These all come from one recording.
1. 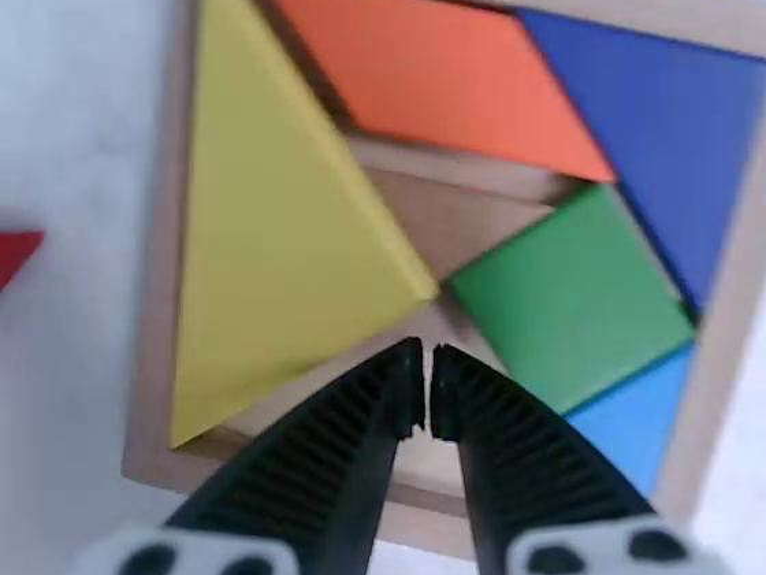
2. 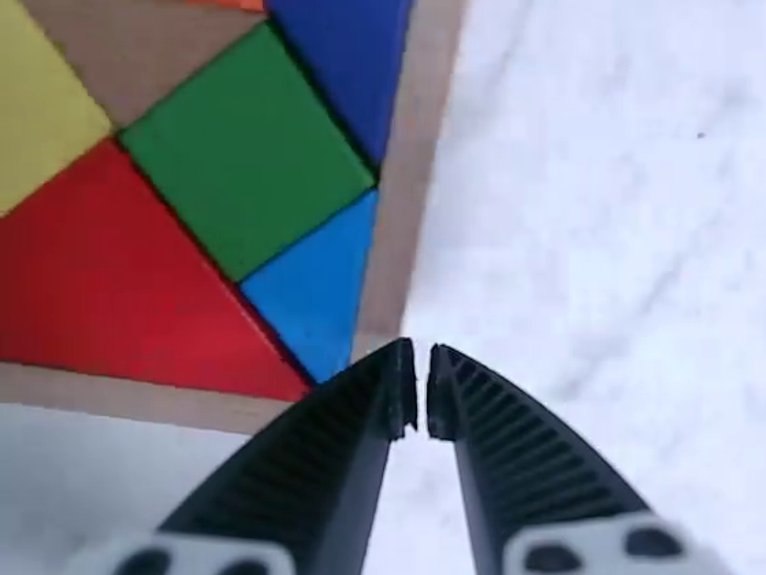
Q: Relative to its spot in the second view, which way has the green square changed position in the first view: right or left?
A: right
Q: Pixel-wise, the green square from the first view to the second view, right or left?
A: left
